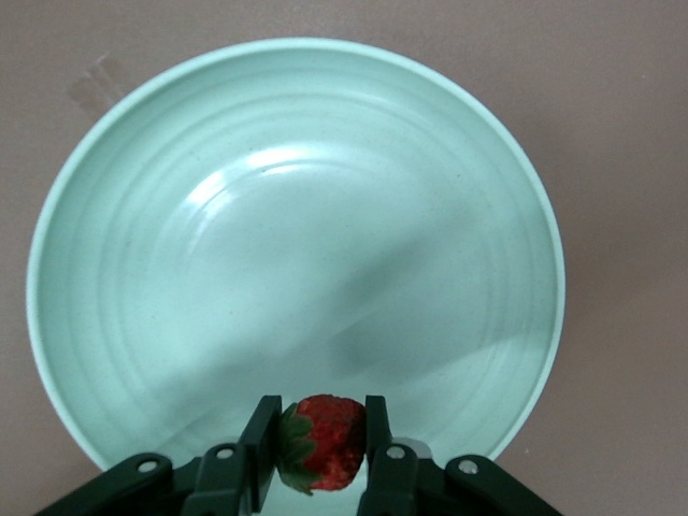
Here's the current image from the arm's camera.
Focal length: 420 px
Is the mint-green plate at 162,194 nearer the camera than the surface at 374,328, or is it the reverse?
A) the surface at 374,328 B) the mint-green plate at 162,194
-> B
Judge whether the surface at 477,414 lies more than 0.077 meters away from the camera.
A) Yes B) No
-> A
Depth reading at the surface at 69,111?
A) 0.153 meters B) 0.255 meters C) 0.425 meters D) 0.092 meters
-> A
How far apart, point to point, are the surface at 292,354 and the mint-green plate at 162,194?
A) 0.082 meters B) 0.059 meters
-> A
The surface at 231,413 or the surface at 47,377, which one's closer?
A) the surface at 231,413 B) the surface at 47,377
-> B
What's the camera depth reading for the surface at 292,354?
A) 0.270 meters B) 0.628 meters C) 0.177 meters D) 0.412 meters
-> C
